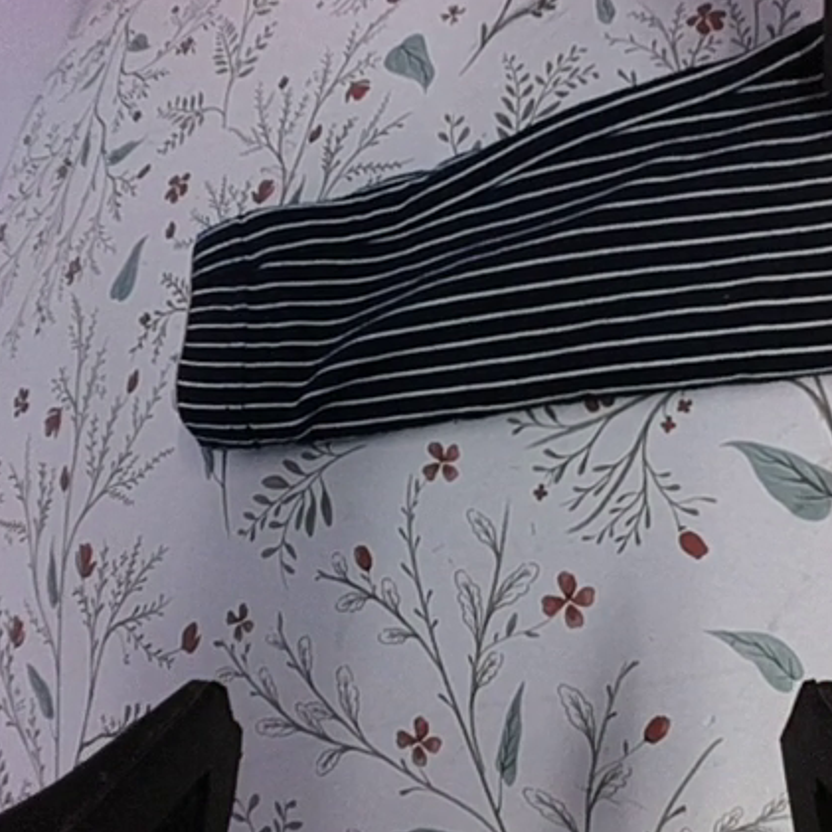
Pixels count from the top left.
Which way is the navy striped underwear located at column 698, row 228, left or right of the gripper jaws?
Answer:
right
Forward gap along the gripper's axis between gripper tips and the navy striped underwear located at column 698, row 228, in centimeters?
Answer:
11.5 cm
